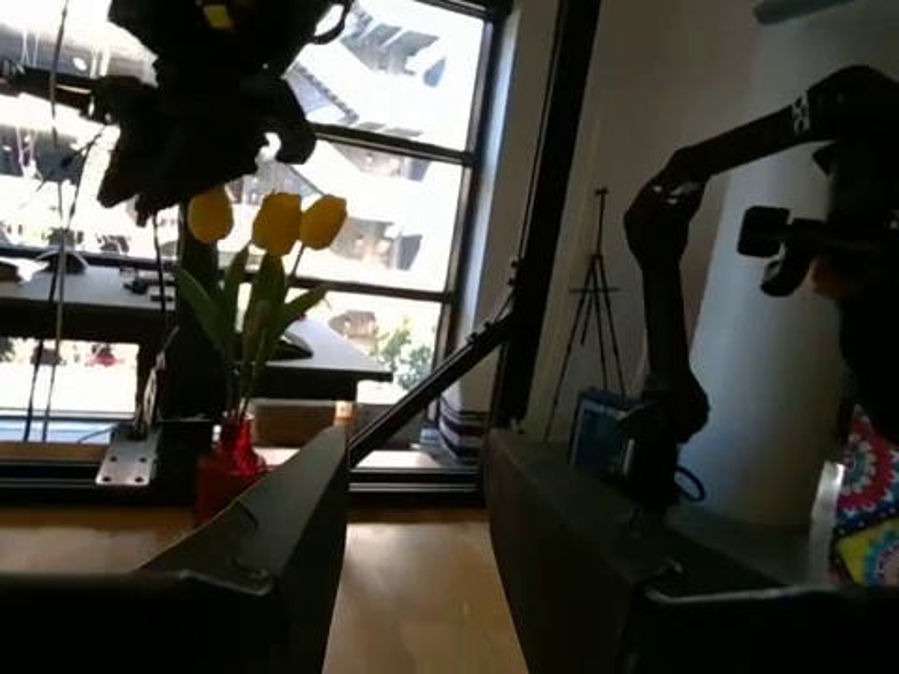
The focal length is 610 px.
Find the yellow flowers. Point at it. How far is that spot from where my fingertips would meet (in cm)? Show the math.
Where the fingertips would meet: pixel (421, 449), depth ≈ 11.0 cm
Yellow flowers: pixel (266, 221), depth ≈ 46.9 cm
Forward = object depth − fingertip depth = 46.9 − 11.0 = 35.9 cm
Right of the fingertips ≈ -8.6 cm
Down from the fingertips ≈ -11.3 cm
Distance = √(forward² + right² + down²) = √(35.9² + (-8.6)² + (-11.3)²) = 38.6 cm
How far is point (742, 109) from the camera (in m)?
2.91
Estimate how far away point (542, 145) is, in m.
0.65
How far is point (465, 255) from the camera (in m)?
3.61
